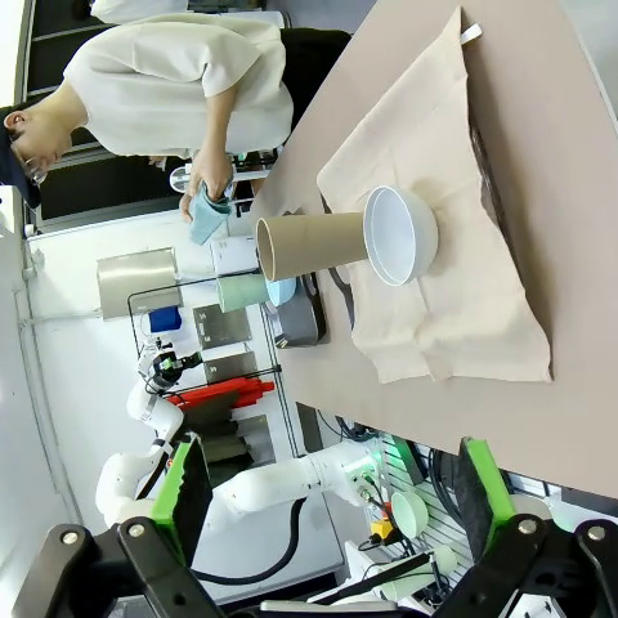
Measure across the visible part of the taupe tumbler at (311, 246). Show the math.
Actual size ≈ 7.1 cm
Edge pixels: (308, 216), (314, 271)
Size in the image = sqrt((314 - 308)^2 + (271 - 216)^2) = 55 px
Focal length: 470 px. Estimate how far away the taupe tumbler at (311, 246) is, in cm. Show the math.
Distance = focal length * actual size / size in the image = 470 * 7.1 / 55 = 60.7 cm
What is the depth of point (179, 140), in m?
1.027
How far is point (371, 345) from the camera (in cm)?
69.7
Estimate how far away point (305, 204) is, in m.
0.910
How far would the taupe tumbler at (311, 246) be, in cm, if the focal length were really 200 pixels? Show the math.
Distance = focal length * actual size / size in the image = 200 * 7.1 / 55 = 25.8 cm
